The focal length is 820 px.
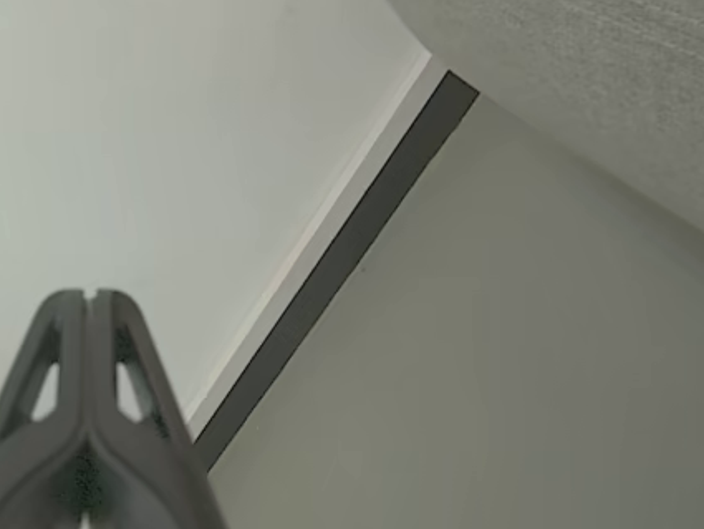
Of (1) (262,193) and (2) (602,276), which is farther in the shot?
(1) (262,193)

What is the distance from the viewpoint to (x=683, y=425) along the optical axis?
57.5cm

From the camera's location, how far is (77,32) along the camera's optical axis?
624 mm

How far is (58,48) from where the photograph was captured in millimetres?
624

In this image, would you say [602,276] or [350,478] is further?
[350,478]

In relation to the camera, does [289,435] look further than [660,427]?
Yes

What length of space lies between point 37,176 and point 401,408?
0.38m

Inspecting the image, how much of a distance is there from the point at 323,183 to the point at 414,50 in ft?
0.46

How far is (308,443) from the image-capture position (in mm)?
828

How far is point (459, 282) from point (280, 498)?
281 mm

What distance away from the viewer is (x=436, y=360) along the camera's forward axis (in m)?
0.74

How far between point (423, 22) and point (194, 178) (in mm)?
373

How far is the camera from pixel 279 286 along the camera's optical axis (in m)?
0.83

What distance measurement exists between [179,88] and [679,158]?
1.586 feet

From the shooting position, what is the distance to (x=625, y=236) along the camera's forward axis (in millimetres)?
650

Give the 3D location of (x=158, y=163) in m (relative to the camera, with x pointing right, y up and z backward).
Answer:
(-0.169, 0.092, -0.712)

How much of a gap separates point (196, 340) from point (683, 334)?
43.2 cm

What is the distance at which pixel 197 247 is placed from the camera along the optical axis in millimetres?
774

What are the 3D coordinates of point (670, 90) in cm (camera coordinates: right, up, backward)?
(8.7, 5.0, -26.4)

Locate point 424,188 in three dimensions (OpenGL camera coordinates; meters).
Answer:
(0.064, 0.073, -0.822)

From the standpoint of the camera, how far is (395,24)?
0.74m
